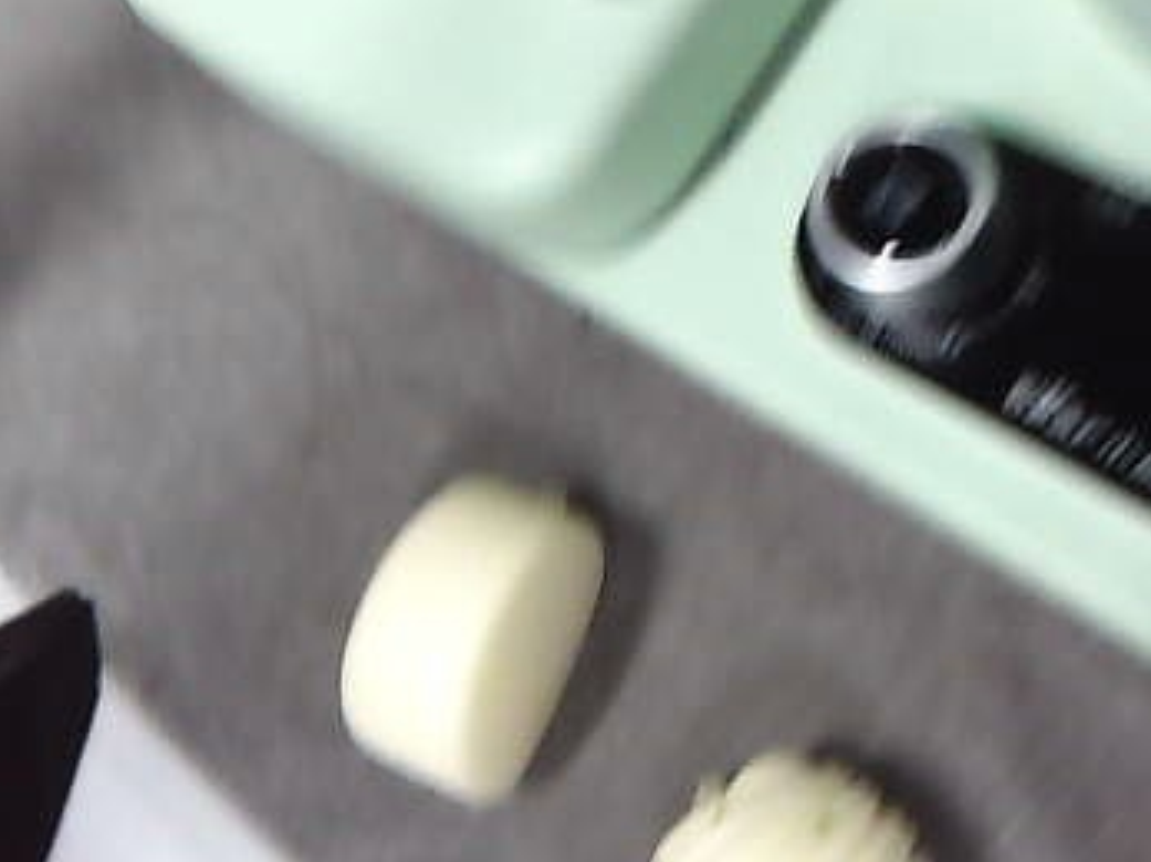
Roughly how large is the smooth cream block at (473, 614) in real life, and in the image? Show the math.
Real size: about 6.3 cm
Opposite edges: (408, 774), (525, 489)
Size in pixels = sqrt((525 - 408)^2 + (774 - 489)^2) = 308 px
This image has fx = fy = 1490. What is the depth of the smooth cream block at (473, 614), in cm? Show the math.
Depth = focal length * real size / size in pixels = 1490 * 6.3 / 308 = 30.5 cm
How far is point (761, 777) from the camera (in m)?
0.289
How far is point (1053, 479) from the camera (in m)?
0.248
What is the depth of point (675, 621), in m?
0.326
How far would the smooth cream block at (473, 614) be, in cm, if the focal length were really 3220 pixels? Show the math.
Depth = focal length * real size / size in pixels = 3220 * 6.3 / 308 = 65.9 cm
